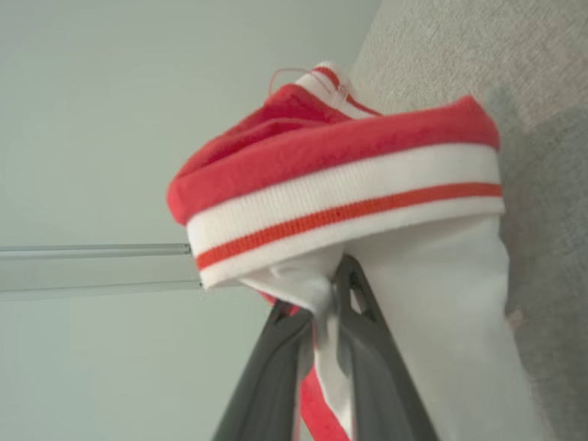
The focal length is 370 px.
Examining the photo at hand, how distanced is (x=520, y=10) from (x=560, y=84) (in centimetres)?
3.9

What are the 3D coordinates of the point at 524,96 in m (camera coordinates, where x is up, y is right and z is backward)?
(0.048, 0.090, -0.141)

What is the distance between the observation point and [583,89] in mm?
119

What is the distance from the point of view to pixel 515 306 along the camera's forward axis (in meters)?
0.146

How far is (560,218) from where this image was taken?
0.418 ft

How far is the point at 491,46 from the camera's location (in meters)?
0.159

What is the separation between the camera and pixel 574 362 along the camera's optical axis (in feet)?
0.401

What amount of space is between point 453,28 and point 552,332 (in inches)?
5.83

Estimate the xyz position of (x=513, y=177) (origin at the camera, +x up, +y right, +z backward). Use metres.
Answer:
(0.018, 0.089, -0.146)

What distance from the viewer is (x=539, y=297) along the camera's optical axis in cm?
13.6

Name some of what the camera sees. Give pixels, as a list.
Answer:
- red-and-white striped band [350, 194]

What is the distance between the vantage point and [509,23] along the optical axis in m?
0.149

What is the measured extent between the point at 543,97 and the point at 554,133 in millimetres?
15

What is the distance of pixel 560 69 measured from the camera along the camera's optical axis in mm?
126
